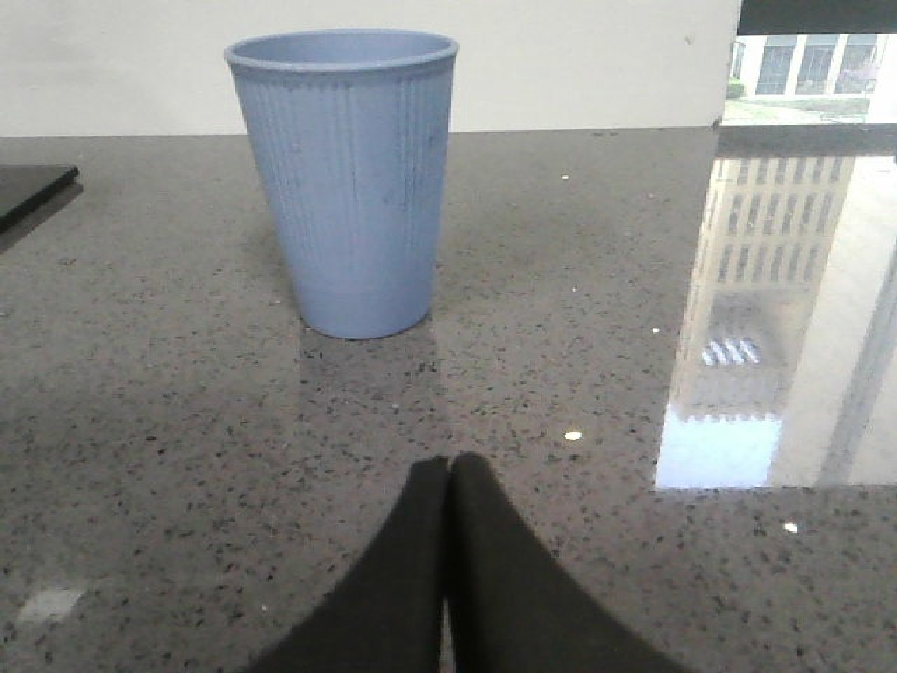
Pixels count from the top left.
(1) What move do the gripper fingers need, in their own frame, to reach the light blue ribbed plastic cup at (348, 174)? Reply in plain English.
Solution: The arm brings its fingertips to the light blue ribbed plastic cup at (348, 174) by translating the gripper 0.034 metres to the left, 0.036 metres up and 0.136 metres forward.
